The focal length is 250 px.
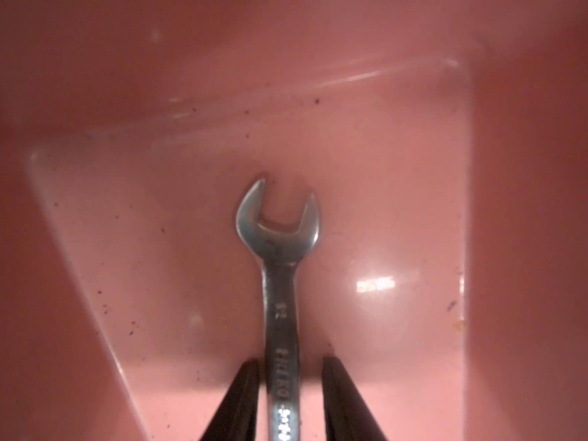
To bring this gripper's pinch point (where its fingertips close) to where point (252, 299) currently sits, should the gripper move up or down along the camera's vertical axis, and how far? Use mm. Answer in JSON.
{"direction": "up", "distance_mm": 26}

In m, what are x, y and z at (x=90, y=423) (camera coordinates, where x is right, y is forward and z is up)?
(-0.068, 0.082, -0.064)

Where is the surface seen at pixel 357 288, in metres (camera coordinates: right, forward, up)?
(0.022, 0.085, -0.022)

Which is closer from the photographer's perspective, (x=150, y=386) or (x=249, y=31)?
(x=249, y=31)

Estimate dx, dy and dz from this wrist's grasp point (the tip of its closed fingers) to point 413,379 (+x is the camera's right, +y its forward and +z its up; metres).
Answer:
(0.047, 0.001, -0.006)

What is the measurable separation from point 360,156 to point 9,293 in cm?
10.3

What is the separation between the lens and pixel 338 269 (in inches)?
3.29

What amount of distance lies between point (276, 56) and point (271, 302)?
0.227 ft

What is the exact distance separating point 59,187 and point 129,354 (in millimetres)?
59

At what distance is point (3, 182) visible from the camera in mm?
68

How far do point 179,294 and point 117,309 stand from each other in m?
0.023

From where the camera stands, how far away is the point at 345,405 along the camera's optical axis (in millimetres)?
67

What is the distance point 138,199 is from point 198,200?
0.018 meters

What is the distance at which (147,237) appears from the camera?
0.079 metres

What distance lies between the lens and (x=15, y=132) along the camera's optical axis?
0.070 m

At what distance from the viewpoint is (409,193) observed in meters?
0.076

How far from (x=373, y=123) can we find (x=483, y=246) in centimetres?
5.0

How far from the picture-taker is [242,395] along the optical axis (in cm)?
7.1

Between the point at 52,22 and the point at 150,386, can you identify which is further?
the point at 150,386

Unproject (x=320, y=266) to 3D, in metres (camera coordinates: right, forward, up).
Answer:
(0.009, 0.083, -0.015)

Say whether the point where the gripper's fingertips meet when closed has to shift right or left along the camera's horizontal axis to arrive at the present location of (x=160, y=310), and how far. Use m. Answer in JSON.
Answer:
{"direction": "left", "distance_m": 0.047}

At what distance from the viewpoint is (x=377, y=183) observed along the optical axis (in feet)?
0.249

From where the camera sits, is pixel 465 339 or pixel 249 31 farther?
pixel 465 339

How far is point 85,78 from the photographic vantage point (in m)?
0.067

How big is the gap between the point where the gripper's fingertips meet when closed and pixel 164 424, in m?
0.059
